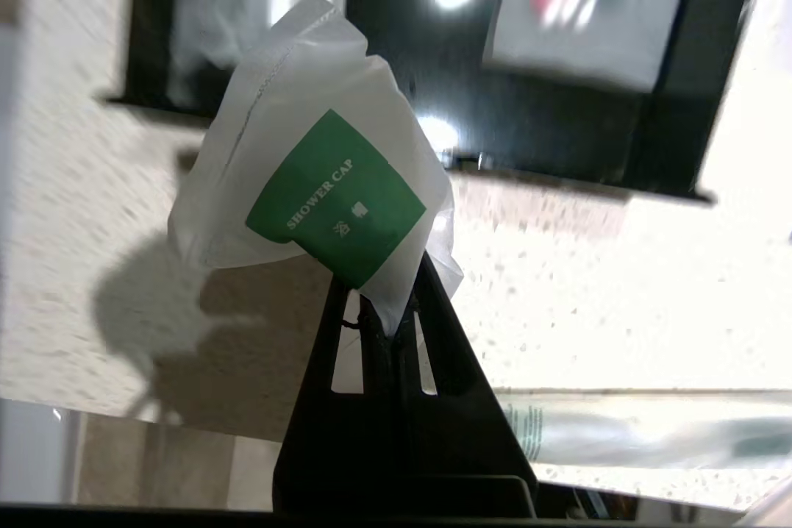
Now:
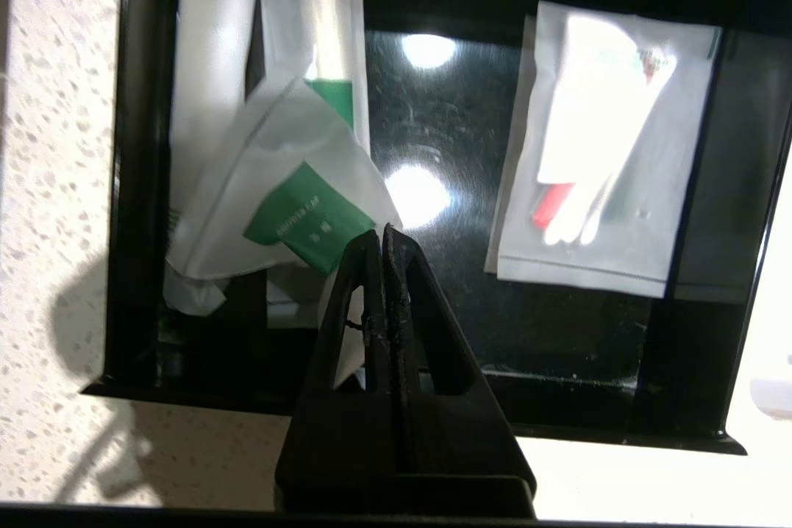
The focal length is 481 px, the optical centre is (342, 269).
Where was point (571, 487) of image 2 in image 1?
[547, 291]
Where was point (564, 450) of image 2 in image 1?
[543, 254]
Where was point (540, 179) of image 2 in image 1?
out of view
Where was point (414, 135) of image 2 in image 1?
out of view
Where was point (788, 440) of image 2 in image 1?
[764, 263]
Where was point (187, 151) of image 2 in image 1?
out of view
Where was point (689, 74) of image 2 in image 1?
out of view
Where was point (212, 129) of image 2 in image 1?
out of view
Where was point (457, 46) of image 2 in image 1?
out of view
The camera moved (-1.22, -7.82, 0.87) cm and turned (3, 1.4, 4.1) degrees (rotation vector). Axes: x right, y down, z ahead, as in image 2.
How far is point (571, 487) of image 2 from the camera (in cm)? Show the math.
Match in image 1: (547, 291)
Lens distortion: small
Without the rotation = (547, 291) rotated by (-3, -1.4, -4.1) degrees = (536, 302)
Disparity in y = 302 - 487 = -185 px
Pixels from centre = 302 - 269 = 33 px
Depth = (focal length · move down - pixels from centre · move ahead) / disparity = (481 · (-7.82) - 33 · 0.87) / (-185) = (-3761.42 - 28.71) / (-185) = -3790.13 / (-185) = 20.5 cm
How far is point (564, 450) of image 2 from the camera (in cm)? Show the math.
Match in image 1: (543, 254)
Lens distortion: small
Without the rotation = (543, 254) rotated by (-3, -1.4, -4.1) degrees = (528, 265)
Disparity in y = 265 - 450 = -185 px
Pixels from centre = 265 - 269 = -4 px
Depth = (focal length · move down - pixels from centre · move ahead) / disparity = (481 · (-7.82) - (-4) · 0.87) / (-185) = (-3761.42 - (-3.48)) / (-185) = -3757.94 / (-185) = 20.3 cm
